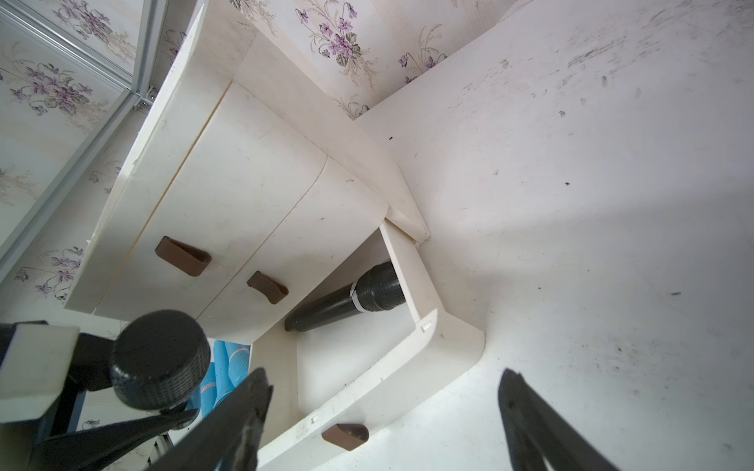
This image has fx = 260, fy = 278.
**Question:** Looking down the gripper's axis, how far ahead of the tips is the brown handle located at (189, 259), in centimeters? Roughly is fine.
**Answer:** 12 centimeters

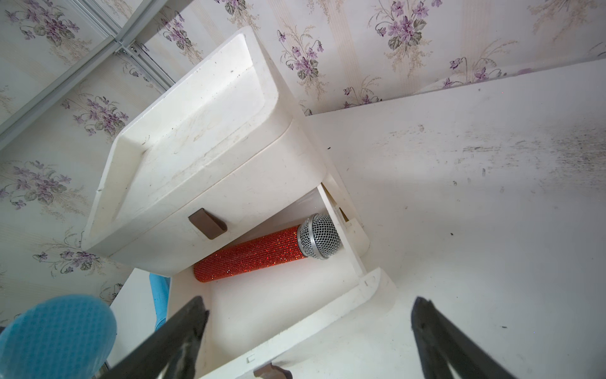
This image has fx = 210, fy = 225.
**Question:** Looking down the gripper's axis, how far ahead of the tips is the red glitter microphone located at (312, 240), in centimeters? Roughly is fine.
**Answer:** 13 centimeters

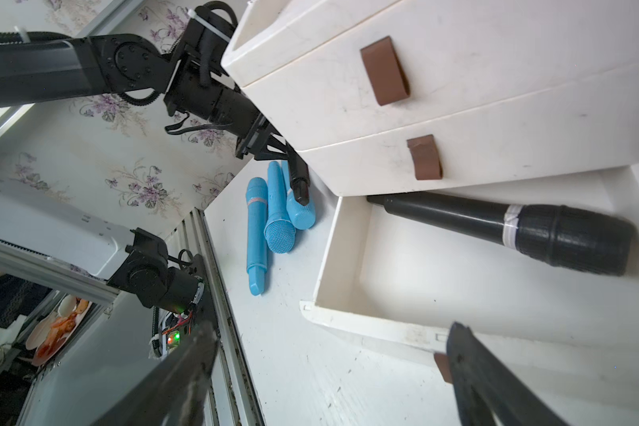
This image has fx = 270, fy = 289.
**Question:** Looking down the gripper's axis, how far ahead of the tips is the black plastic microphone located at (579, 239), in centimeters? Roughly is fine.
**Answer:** 9 centimeters

